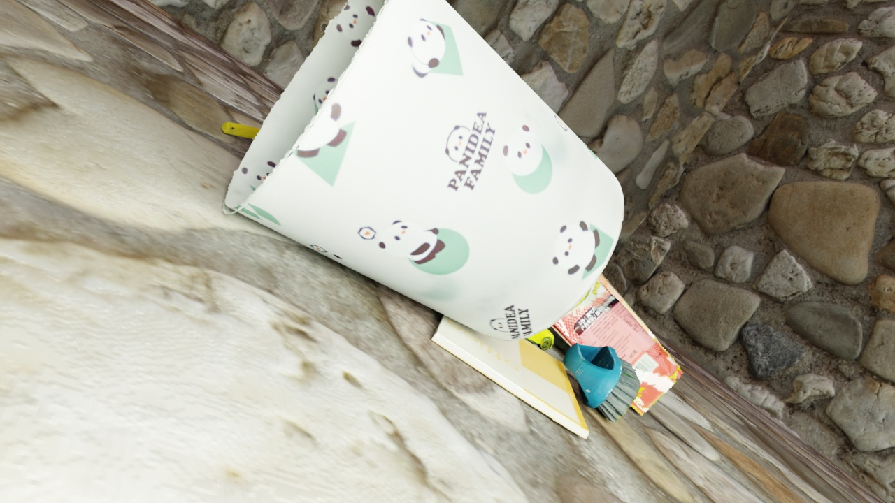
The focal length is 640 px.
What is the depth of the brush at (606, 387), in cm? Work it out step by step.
Edges: (568, 349), (630, 407)
True size across the line of sight ~ 8.8 cm
Size in the image = sqrt((630 - 568)**2 + (407 - 349)**2) = 85 px
Distance = focal length * true size / size in the image = 640 * 8.8 / 85 = 66.3 cm
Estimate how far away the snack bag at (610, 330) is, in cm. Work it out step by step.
Edges: (579, 303), (665, 393)
True size across the line of sight ~ 15.5 cm
Size in the image = sqrt((665 - 579)**2 + (393 - 303)**2) = 124 px
Distance = focal length * true size / size in the image = 640 * 15.5 / 124 = 80.0 cm
